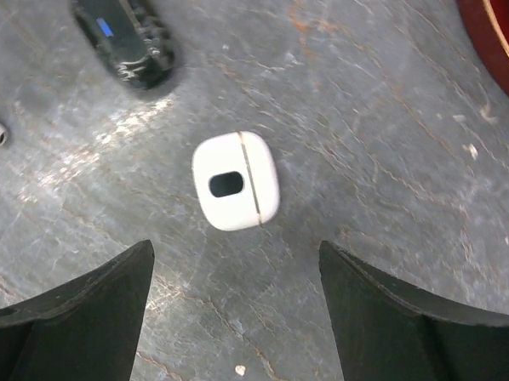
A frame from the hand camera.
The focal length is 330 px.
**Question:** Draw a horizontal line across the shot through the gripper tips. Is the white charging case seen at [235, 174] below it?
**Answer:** No.

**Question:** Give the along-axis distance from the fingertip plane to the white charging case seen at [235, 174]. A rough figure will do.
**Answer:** ~5 centimetres.

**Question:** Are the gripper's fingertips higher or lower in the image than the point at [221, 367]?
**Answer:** Higher.

